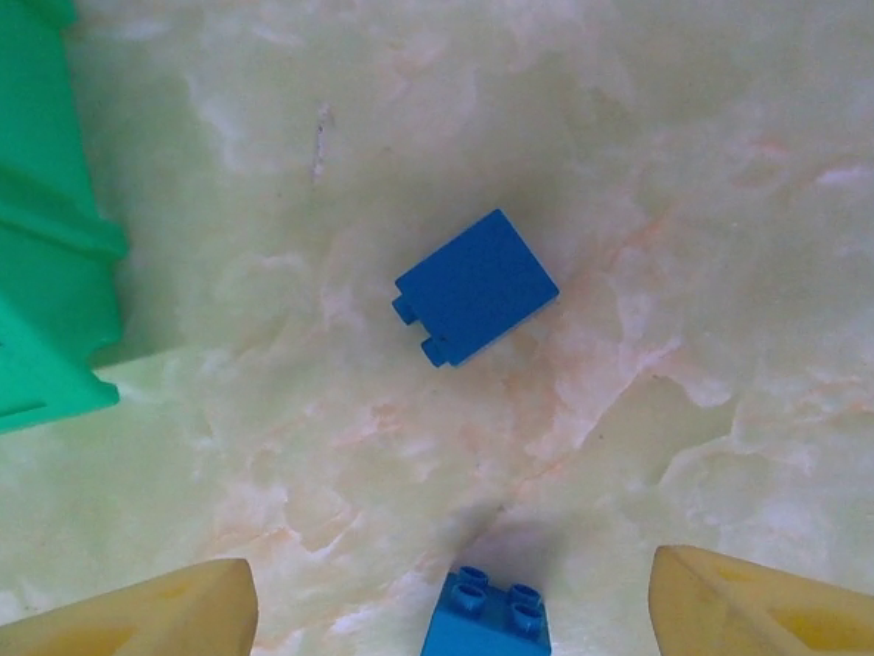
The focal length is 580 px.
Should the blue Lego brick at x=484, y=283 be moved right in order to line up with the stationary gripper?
No.
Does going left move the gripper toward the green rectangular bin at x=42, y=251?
Yes.
